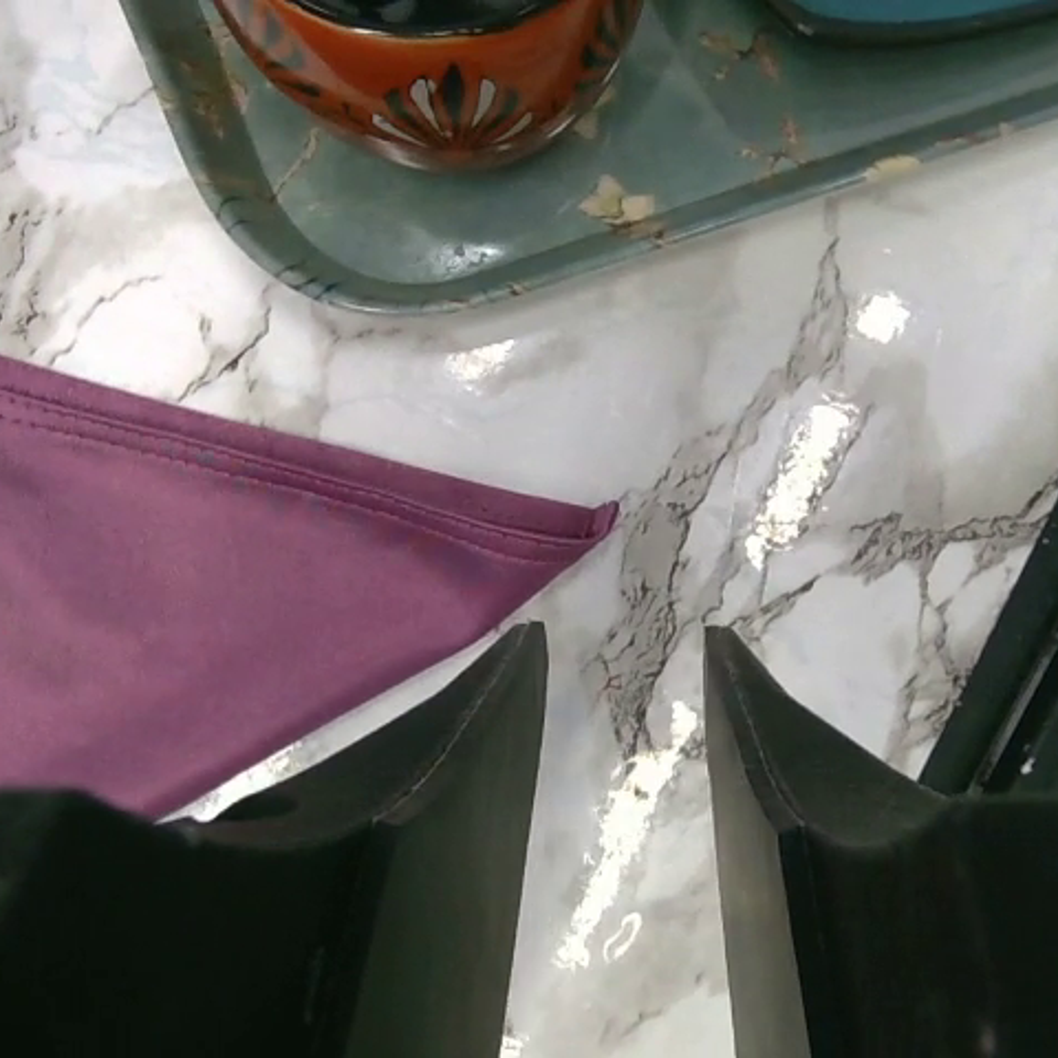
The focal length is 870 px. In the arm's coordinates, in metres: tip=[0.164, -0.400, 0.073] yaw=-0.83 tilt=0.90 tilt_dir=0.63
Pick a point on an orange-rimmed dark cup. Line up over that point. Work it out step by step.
Orange-rimmed dark cup: pixel (470, 82)
Where the gripper would land: (603, 623)
Offset right in the picture ≈ -0.026 m
Offset up in the picture ≈ 0.096 m
Picture right, in the arm's axes = (cos(yaw), sin(yaw)) = (cos(-0.83), sin(-0.83)) = (0.675, -0.738)
Picture up, in the arm's axes = (-sin(yaw), cos(yaw)) = (0.738, 0.675)
Move = offset right · picture right + offset up · picture up = -0.026 · (0.675, -0.738) + 0.096 · (0.738, 0.675) = (0.053, 0.084) m
Target = tip + move = (0.164, -0.400) + (0.053, 0.084) = (0.217, -0.316) m
Length of the move = √(0.053² + 0.084²) = 0.099 m
Lined up to begin with (within 0.02 m)? 0.099 ≥ 0.02, so no
